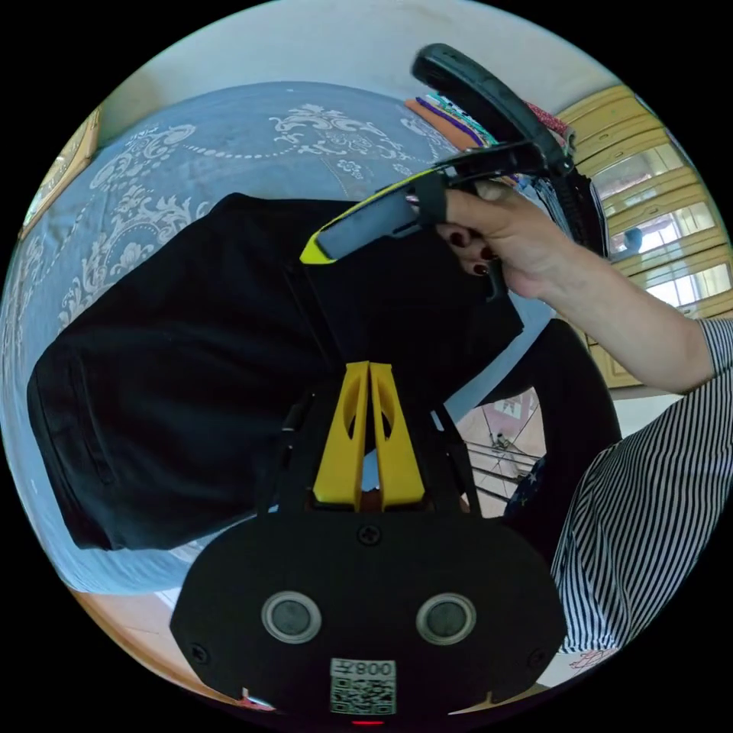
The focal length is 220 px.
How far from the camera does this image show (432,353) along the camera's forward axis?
42.9 cm

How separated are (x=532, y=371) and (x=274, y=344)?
1.03 metres

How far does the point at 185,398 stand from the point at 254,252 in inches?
10.28

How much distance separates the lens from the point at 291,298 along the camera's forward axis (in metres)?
0.33

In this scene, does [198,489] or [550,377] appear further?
[550,377]

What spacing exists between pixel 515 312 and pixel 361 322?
49.6 cm

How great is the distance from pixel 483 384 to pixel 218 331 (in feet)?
1.96

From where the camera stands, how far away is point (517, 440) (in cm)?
215.4

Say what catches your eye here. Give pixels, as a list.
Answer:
- striped shirt (649,527)

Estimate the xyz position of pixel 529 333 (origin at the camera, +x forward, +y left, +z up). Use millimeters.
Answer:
(656, -592, 149)

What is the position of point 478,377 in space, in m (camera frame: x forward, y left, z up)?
(0.512, -0.281, -0.009)

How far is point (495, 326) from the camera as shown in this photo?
1.699 ft

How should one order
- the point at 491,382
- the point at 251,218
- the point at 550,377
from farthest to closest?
the point at 550,377, the point at 491,382, the point at 251,218

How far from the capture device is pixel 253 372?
0.958 feet

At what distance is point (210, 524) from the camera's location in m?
0.23

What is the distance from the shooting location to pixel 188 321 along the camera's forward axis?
0.25 meters

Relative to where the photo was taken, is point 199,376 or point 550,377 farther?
point 550,377

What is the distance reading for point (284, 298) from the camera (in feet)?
1.06
